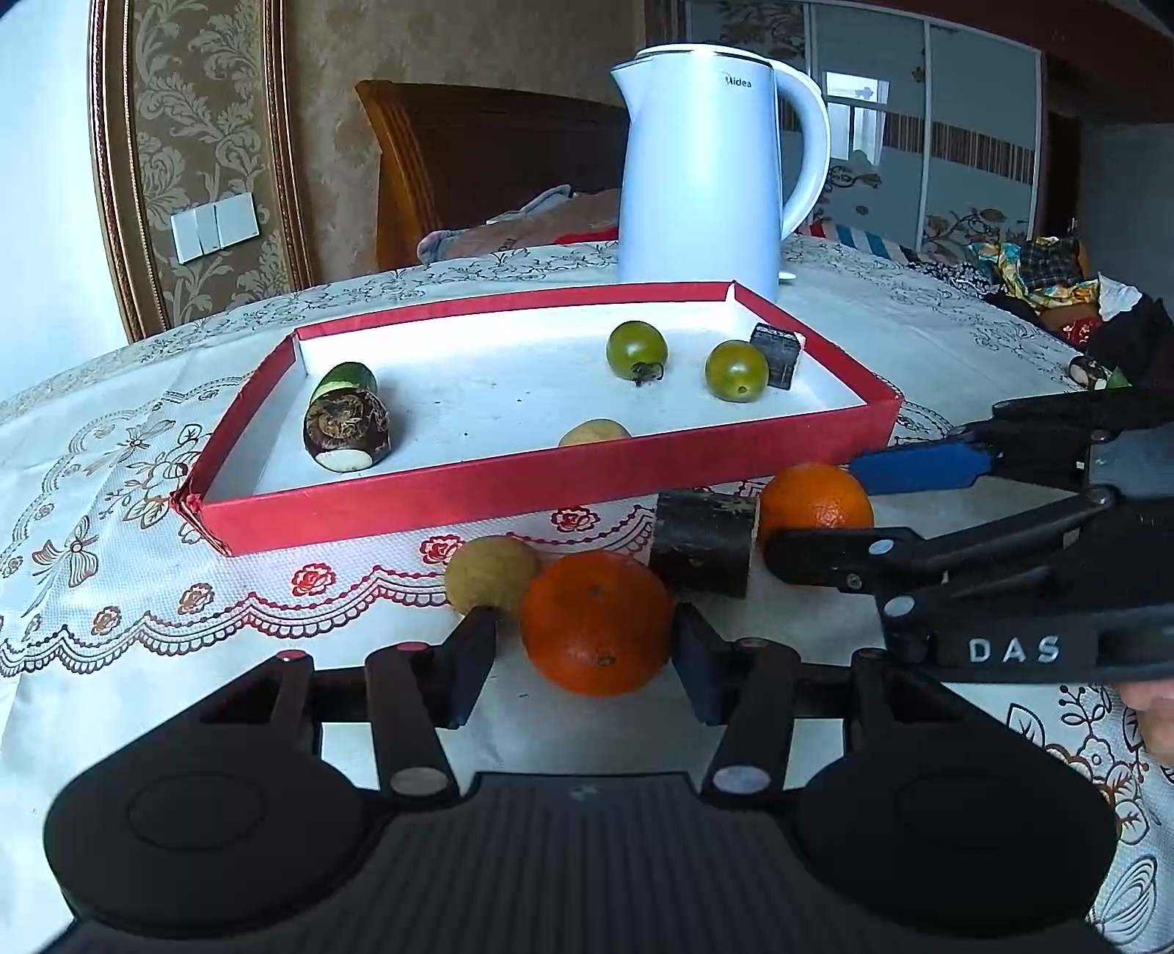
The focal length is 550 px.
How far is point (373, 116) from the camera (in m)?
0.952
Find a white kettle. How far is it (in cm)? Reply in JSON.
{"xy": [703, 213], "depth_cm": 40.1}
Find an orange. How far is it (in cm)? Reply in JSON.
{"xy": [596, 614], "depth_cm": 13.6}
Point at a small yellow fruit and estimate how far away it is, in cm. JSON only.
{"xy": [601, 428], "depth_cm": 21.9}
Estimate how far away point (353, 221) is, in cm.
107.3
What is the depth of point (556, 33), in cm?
150.2
